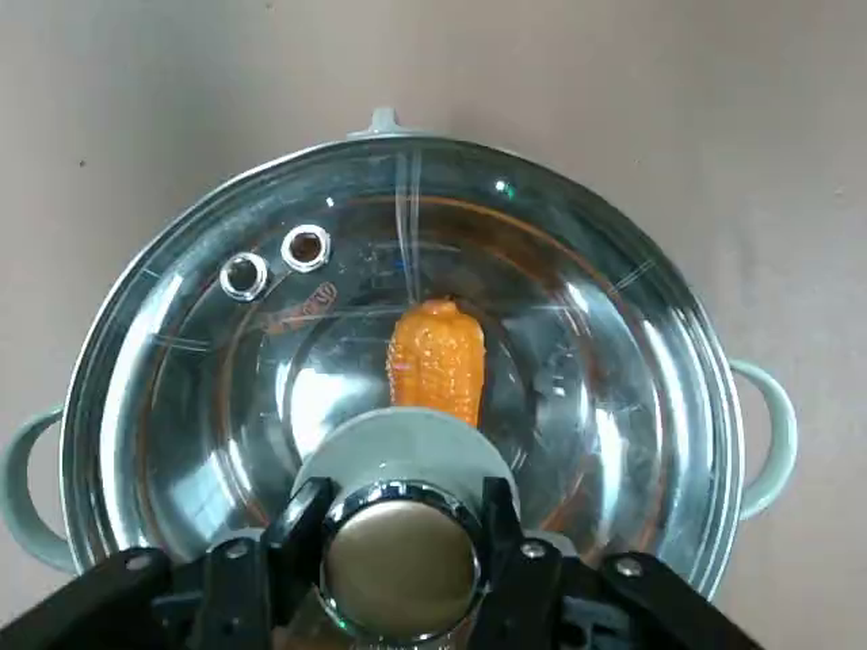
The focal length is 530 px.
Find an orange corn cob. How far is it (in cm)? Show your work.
Location: (438, 362)
Endpoints: (386, 354), (484, 364)
Size in pixels = √((484 − 386)² + (364 − 354)²) = 99 px
Actual size ≈ 4.9 cm
Depth = focal length × actual size ÷ size in pixels = 530 × 4.9 ÷ 99 = 26.2 cm
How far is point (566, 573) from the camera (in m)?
0.104
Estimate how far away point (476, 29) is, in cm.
30.4
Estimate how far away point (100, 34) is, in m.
0.296
